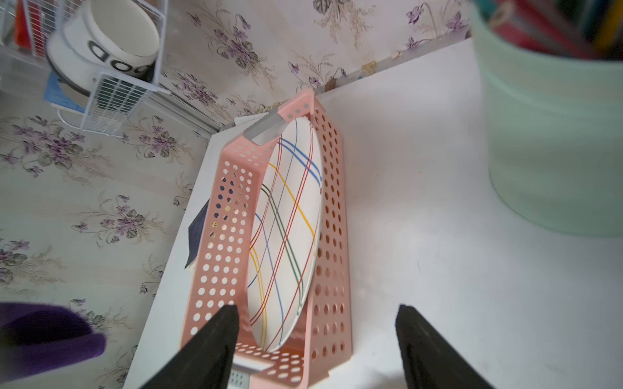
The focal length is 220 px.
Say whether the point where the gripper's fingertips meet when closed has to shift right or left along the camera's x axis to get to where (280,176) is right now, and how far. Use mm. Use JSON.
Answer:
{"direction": "left", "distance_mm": 45}

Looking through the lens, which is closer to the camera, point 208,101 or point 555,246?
point 555,246

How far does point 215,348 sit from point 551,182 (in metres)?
0.180

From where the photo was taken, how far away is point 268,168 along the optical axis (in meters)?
0.355

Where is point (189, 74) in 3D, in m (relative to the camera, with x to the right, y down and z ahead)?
(-0.297, -0.265, 0.519)

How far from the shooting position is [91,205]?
0.516 metres

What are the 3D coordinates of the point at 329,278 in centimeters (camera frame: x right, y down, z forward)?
(1.6, 7.7, 21.3)

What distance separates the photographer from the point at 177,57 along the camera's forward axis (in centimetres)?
47.9

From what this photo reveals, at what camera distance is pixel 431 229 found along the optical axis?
21.8 cm

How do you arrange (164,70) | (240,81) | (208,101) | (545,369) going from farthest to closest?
(208,101)
(164,70)
(240,81)
(545,369)

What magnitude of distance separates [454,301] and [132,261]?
0.714 meters

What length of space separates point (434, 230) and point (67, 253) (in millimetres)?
728

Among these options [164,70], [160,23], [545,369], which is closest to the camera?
[545,369]

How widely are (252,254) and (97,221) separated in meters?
0.450

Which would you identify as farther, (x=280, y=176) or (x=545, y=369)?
(x=280, y=176)

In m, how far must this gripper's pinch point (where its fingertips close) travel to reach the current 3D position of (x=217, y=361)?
0.040

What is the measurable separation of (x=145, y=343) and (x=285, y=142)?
0.572 metres

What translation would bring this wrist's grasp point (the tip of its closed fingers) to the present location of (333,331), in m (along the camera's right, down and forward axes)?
(0.017, 0.068, 0.105)

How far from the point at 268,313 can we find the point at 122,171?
1.863 ft

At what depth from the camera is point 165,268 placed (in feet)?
2.046

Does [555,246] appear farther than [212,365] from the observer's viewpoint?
Yes

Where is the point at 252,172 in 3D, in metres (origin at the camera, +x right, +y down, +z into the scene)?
(-0.117, -0.038, 0.418)

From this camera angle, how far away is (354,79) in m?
0.381

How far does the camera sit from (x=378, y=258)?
9.42 inches

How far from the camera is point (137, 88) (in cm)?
26.5

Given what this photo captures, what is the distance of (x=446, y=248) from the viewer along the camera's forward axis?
0.204 m

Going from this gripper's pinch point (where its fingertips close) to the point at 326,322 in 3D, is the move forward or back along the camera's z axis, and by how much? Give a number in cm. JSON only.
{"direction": "forward", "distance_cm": 9.9}
